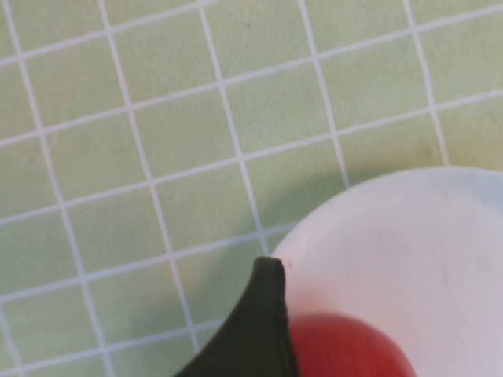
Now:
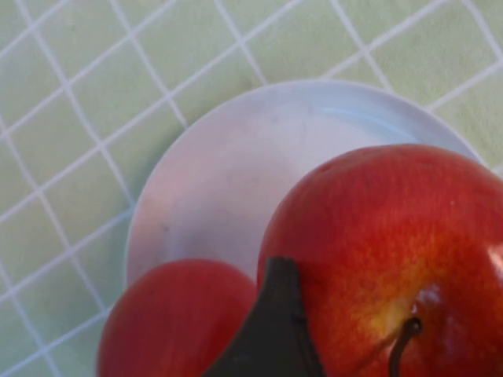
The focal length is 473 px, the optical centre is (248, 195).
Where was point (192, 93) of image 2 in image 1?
[362, 140]
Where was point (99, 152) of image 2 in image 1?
[237, 165]
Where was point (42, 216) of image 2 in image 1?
[147, 210]
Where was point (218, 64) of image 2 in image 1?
[400, 121]
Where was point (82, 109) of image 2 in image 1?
[234, 114]
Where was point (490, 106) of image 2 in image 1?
out of view
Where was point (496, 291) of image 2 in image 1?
out of view
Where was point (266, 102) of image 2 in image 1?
[448, 181]
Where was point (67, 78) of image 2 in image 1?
[223, 76]
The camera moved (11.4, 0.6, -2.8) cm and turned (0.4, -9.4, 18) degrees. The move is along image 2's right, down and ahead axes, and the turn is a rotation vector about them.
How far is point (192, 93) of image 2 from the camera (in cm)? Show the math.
In image 1: (362, 140)
Lens distortion: small
Without the rotation = (362, 140) rotated by (-0.4, 9.4, -18) degrees = (423, 94)
Parallax in x = 423 - 192 = 231 px
Pixels from centre = 423 - 248 = 175 px
Depth = (focal length · move right - pixels from centre · move ahead) / parallax = (473 · 11.4 - 175 · (-2.8)) / 231 = (5392.2 - (-490)) / 231 = 5882.2 / 231 = 25.5 cm
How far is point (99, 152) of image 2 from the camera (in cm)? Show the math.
In image 1: (237, 165)
Lens distortion: small
Without the rotation = (237, 165) rotated by (-0.4, 9.4, -18) degrees = (305, 161)
Parallax in x = 305 - 99 = 206 px
Pixels from centre = 305 - 248 = 57 px
Depth = (focal length · move right - pixels from centre · move ahead) / parallax = (473 · 11.4 - 57 · (-2.8)) / 206 = (5392.2 - (-159.6)) / 206 = 5551.8 / 206 = 27.0 cm
